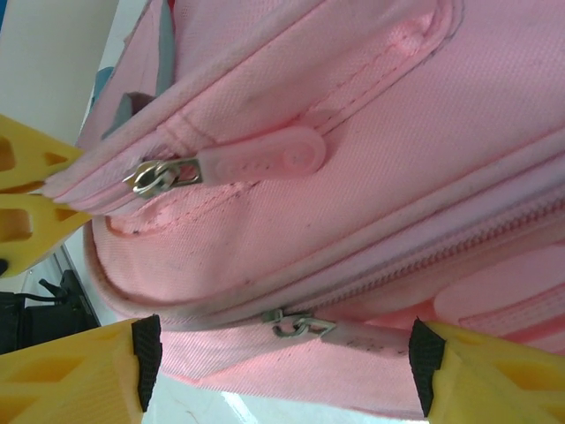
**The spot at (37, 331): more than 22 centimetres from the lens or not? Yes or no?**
Yes.

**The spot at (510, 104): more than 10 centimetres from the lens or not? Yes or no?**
No.

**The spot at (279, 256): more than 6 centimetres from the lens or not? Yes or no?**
Yes.

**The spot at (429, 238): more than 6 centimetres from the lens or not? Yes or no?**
Yes.

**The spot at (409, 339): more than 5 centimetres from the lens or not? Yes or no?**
Yes.

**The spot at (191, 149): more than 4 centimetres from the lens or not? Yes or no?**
Yes.

